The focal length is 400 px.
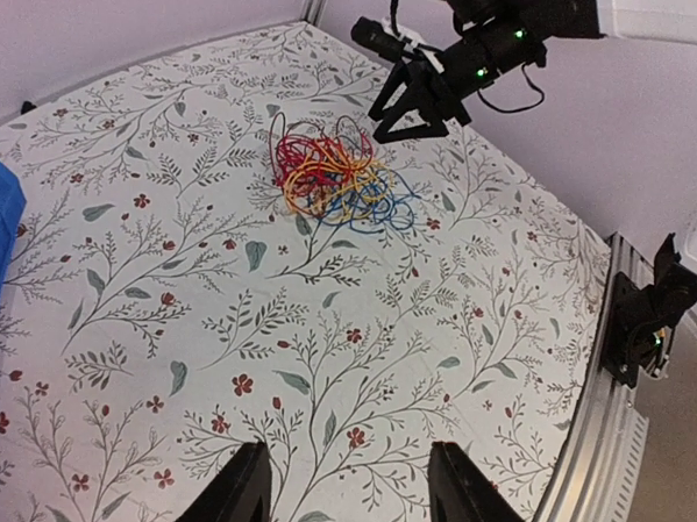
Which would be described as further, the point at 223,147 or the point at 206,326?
the point at 223,147

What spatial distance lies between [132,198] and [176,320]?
0.137 m

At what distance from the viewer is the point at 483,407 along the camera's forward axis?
13.17 inches

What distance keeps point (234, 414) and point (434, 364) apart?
18.0cm

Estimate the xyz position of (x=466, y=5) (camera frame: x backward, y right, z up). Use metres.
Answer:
(-0.327, 0.117, 0.254)

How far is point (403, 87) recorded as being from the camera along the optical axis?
53.3 centimetres

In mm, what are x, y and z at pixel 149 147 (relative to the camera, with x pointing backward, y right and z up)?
(-382, -216, 124)

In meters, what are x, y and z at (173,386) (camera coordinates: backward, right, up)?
(-0.264, -0.129, -0.093)

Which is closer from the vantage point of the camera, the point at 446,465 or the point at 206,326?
the point at 446,465

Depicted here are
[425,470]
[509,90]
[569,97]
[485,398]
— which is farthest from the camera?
[509,90]

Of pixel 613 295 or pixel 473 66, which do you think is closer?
pixel 473 66

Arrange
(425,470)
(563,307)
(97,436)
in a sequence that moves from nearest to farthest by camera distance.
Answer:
(97,436) < (425,470) < (563,307)

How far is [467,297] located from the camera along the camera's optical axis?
403mm

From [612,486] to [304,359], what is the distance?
363 mm

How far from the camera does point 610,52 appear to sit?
17.95 inches

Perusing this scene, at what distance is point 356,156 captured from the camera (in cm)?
47.5

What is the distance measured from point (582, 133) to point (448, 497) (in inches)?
25.99

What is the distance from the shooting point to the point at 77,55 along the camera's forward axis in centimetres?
39.2

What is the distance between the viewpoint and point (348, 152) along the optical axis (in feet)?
1.535

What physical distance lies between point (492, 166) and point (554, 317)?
0.255m

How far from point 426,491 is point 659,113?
0.616 m

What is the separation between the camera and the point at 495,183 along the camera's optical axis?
0.544 metres

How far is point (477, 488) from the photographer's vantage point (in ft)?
0.224
